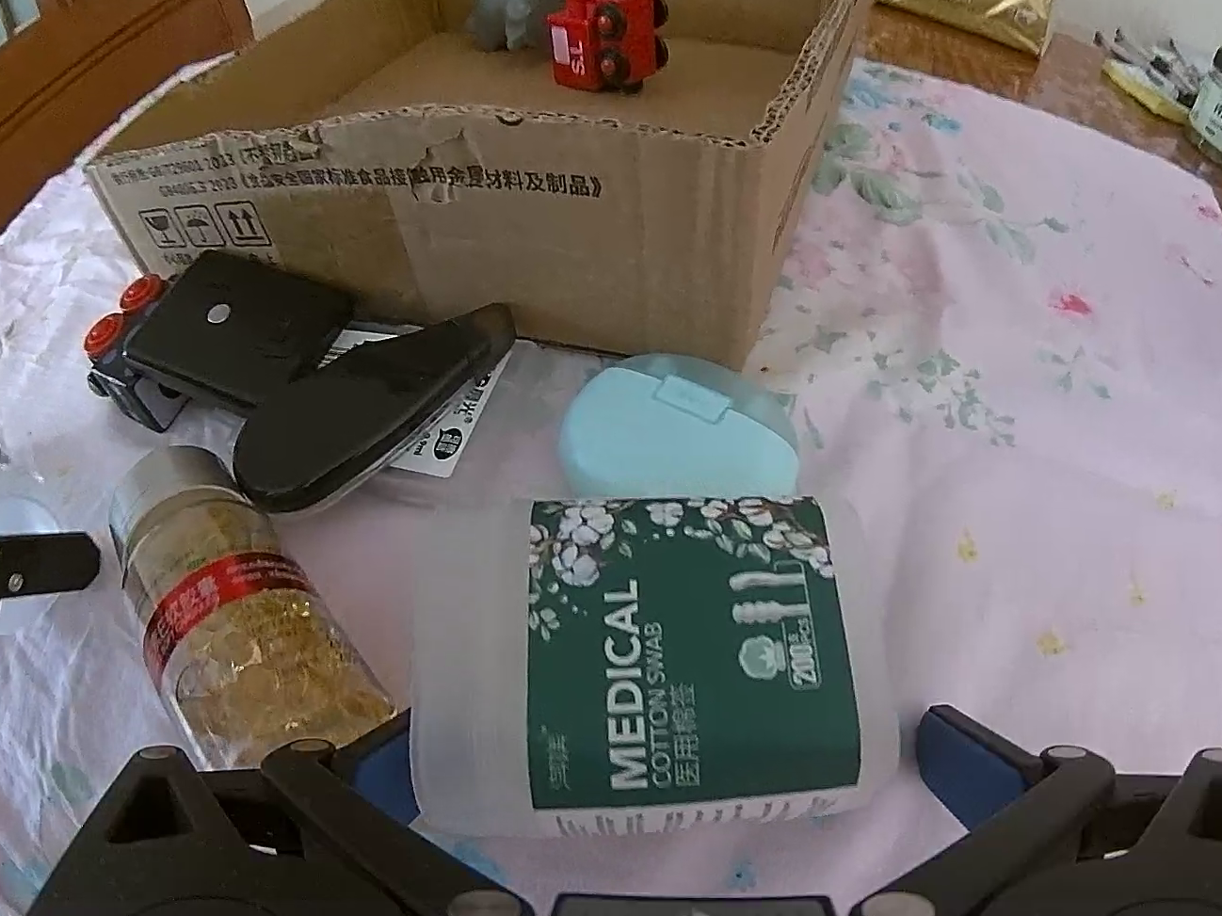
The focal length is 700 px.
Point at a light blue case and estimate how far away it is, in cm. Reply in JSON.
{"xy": [678, 435], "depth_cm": 16.1}
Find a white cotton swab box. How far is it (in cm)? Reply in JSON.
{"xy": [660, 662], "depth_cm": 11.4}
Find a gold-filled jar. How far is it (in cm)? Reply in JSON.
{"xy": [237, 613], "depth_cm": 11.6}
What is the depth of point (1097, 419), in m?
0.195
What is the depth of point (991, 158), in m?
0.270
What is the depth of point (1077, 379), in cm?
20.3
